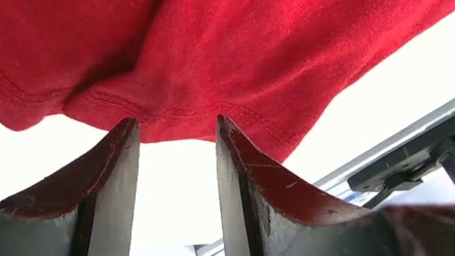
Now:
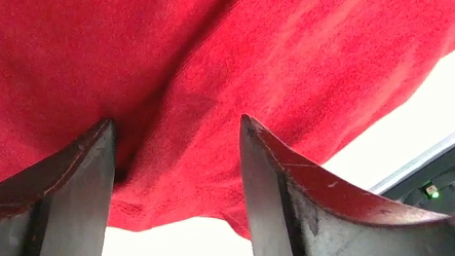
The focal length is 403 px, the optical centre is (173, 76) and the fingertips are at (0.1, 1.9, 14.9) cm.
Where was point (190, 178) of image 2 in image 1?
[201, 85]
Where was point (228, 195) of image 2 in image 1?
[243, 115]
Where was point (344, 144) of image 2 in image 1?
[376, 61]
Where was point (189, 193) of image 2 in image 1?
[201, 105]
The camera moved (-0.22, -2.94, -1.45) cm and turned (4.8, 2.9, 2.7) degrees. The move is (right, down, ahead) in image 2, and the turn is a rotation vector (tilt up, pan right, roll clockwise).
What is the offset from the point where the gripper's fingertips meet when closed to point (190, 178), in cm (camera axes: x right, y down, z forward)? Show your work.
In image 1: (201, 85)
Lens distortion: small
Corrected for the turn = (201, 85) rotated by (-4.8, -2.9, -2.7) degrees = (182, 118)
Disparity in y = 118 - 178 = -60 px
Pixels from centre = 118 - 76 = 42 px
Depth = (focal length × move down - pixels from centre × move ahead) / disparity = (403 × (-2.94) - 42 × (-1.45)) / (-60) = (-1184.82 - (-60.9)) / (-60) = -1123.92 / (-60) = 18.7 cm
Right of the camera = (x - centre x) × depth / focal length = (190 - 173) × 18.7 / 403 = 0.8 cm
Down from the camera = (y - centre y) × depth / focal length = (178 - 76) × 18.7 / 403 = 4.7 cm
Offset = (right, down, depth) - fingertips = (0.8, 4.7, 18.7) - (0.1, 1.9, 14.9) = (0.7, 2.8, 3.8) cm
Between the fingers? no
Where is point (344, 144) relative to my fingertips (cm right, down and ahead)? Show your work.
In image 1: (376, 61)
Lens distortion: small
Corrected for the turn = (376, 61) rotated by (-4.8, -2.9, -2.7) degrees = (351, 86)
Disparity in y = 86 - 144 = -58 px
Pixels from centre = 86 - 76 = 10 px
Depth = (focal length × move down - pixels from centre × move ahead) / disparity = (403 × (-2.94) - 10 × (-1.45)) / (-58) = (-1184.82 - (-14.5)) / (-58) = -1170.32 / (-58) = 20.2 cm
Right of the camera = (x - centre x) × depth / focal length = (344 - 173) × 20.2 / 403 = 8.6 cm
Down from the camera = (y - centre y) × depth / focal length = (144 - 76) × 20.2 / 403 = 3.4 cm
Offset = (right, down, depth) - fingertips = (8.6, 3.4, 20.2) - (0.1, 1.9, 14.9) = (8.5, 1.5, 5.3) cm
Between the fingers? no
